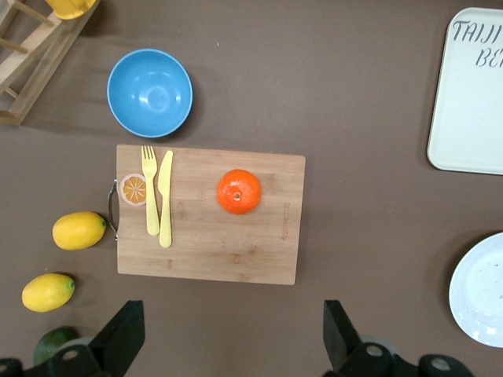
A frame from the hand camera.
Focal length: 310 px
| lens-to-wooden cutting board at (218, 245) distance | 0.553 meters |
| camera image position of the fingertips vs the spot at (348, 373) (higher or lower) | higher |
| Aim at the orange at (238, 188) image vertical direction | up |
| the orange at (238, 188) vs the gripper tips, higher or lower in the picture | higher |
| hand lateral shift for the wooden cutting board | 0.054 meters left |
